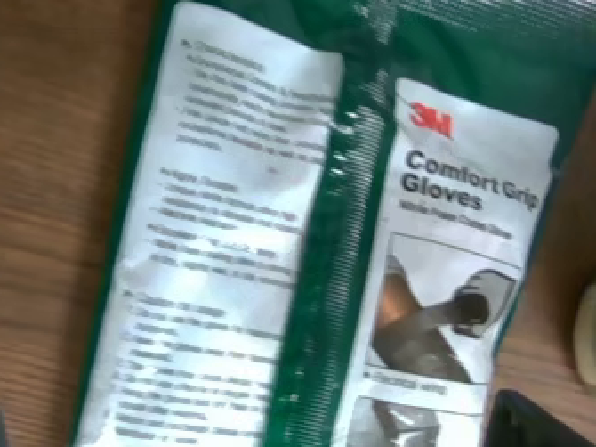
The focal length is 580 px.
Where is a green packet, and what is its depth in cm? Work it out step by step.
Pixel: (381, 50)
Endpoints: (117, 208), (516, 292)
Size in pixels = √((516 - 117)² + (292 - 208)²) = 408 px
Physical size ≈ 12.8 cm
Distance from the camera = focal length × physical size / size in pixels = 580 × 12.8 / 408 = 18.2 cm
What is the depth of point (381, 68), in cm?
17.3
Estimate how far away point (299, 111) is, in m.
0.17
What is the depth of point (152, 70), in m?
0.16
